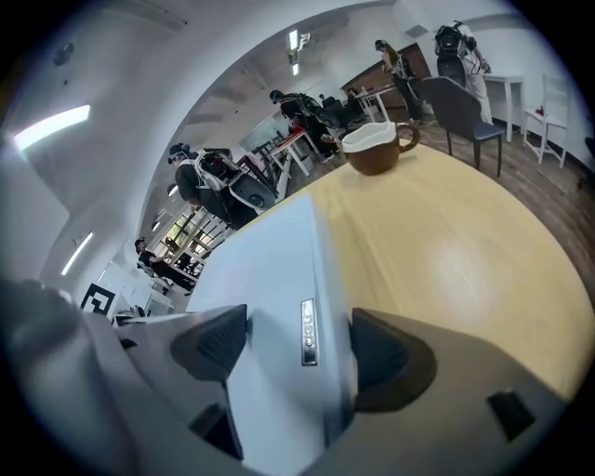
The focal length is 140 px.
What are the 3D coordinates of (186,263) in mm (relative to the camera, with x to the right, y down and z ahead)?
(-2775, 600, 2876)

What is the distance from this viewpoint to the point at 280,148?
7.893ft

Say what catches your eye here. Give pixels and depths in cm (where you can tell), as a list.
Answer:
- folder (271, 270)
- cup (377, 147): 18.4 cm

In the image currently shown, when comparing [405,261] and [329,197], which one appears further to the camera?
[329,197]

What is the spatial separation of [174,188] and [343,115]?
5696 millimetres

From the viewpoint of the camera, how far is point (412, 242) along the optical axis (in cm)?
12.7

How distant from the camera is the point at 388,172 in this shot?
21.6cm

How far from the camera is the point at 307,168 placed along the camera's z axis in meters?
2.747

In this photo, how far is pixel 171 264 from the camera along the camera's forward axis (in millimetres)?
2177

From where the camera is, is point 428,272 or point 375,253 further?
point 375,253

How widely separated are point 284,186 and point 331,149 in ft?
4.126

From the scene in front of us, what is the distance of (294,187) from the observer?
8.915 ft

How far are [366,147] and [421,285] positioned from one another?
8.22 inches

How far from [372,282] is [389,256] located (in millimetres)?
34

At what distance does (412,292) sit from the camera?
10.2 cm

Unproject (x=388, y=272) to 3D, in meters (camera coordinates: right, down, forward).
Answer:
(0.089, 0.034, 0.126)

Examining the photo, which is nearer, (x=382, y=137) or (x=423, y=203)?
(x=423, y=203)

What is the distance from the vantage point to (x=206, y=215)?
2.446 m
